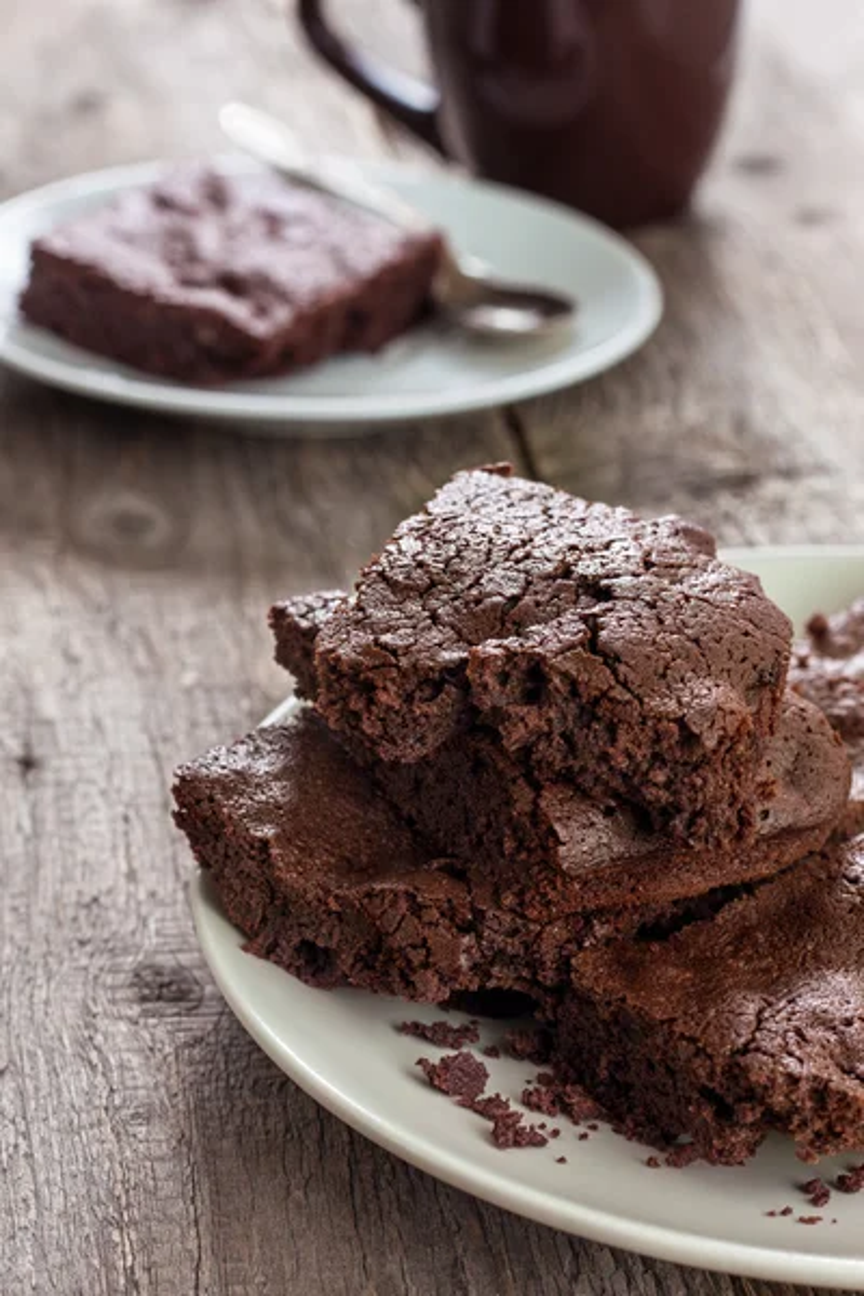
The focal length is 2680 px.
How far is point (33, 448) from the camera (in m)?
0.611
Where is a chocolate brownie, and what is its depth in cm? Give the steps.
Location: (569, 821)
Edges: (279, 662), (815, 847)
Size in the image = sqrt((815 - 279)**2 + (847 - 662)**2) = 567 px
Physical size ~ 8.4 cm
Distance = focal length * physical size / size in the image = 2680 * 8.4 / 567 = 39.7 cm
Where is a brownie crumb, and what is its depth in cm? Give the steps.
Location: (441, 1033)
Edges: (398, 1029), (478, 1037)
Size in the image = sqrt((478 - 398)**2 + (1037 - 1029)**2) = 80 px
Physical size ~ 1.2 cm
Distance = focal length * physical size / size in the image = 2680 * 1.2 / 80 = 40.2 cm
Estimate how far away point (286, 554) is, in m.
0.573
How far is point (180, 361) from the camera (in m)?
0.609
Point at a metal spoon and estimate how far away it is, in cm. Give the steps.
Location: (456, 268)
Edges: (223, 109), (551, 329)
Size in the image = sqrt((551 - 223)**2 + (329 - 109)**2) = 395 px
Physical size ~ 9.7 cm
Distance = focal length * physical size / size in the image = 2680 * 9.7 / 395 = 65.8 cm
